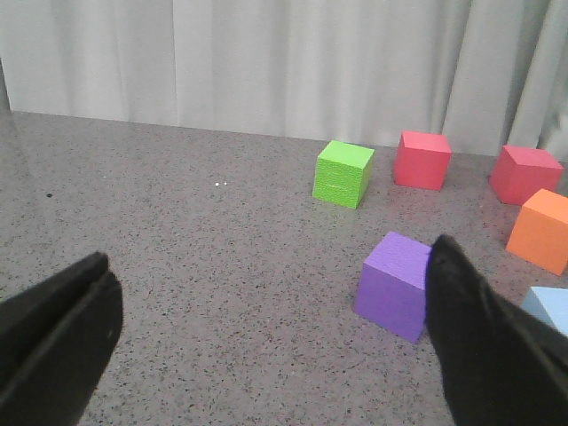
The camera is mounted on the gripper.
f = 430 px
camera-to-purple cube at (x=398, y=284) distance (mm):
360
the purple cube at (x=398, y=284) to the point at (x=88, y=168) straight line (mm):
452
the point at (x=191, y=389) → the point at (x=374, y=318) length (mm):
166
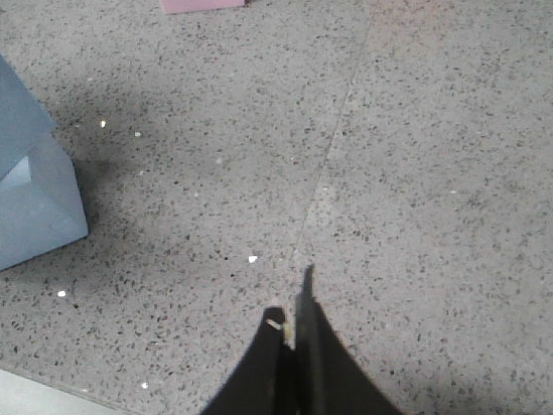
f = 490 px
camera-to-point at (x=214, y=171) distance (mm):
292
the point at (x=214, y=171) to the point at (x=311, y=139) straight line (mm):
61
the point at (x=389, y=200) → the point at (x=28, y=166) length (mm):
180
